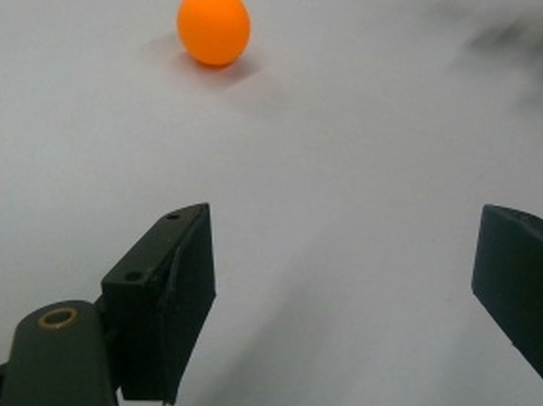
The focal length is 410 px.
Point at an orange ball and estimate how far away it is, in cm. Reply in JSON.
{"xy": [212, 19], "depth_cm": 21.4}
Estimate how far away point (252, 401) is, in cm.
13.2
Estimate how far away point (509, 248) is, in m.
0.092
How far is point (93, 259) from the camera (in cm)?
15.3
